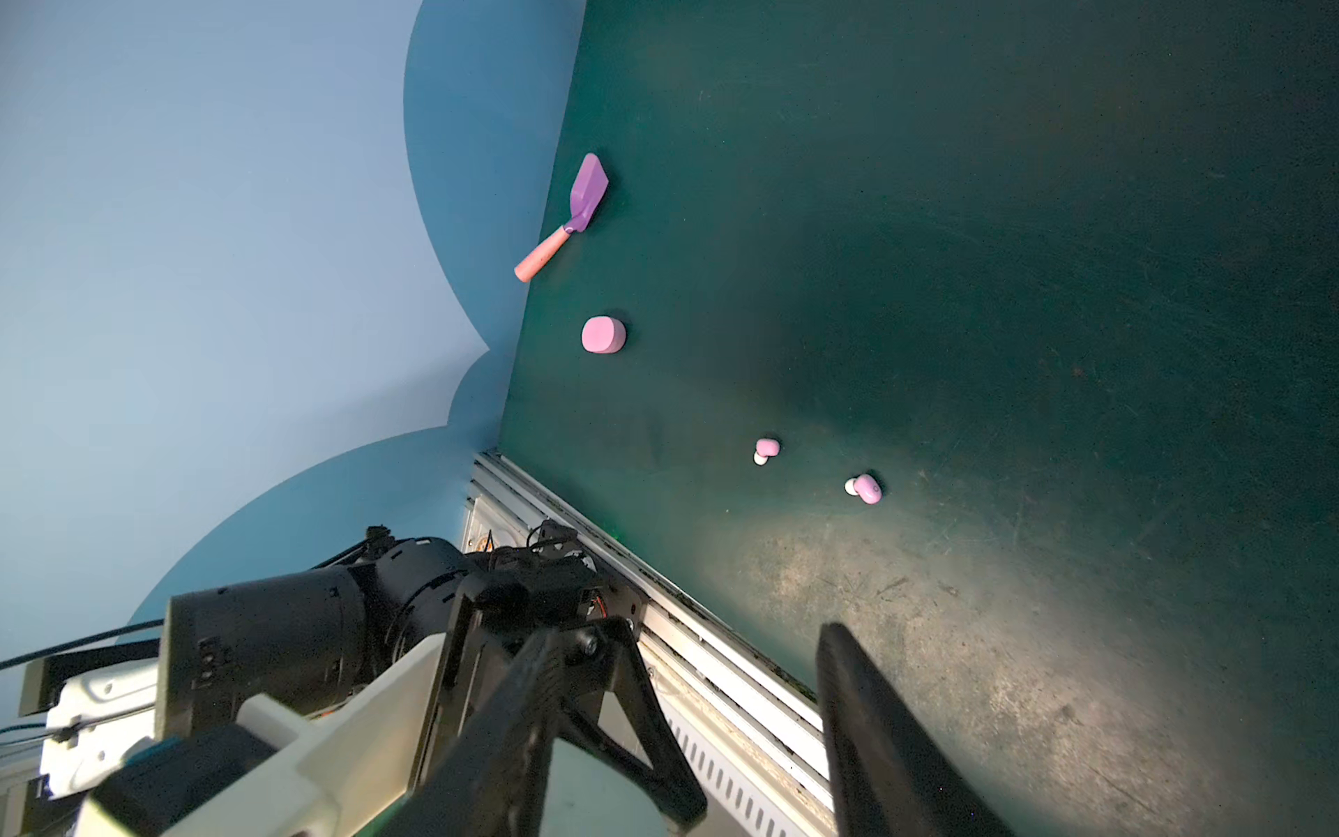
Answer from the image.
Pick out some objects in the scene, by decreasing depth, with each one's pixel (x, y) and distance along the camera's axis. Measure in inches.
1. purple trowel: [590, 185], 24.2 in
2. pink earbud: [863, 486], 14.6 in

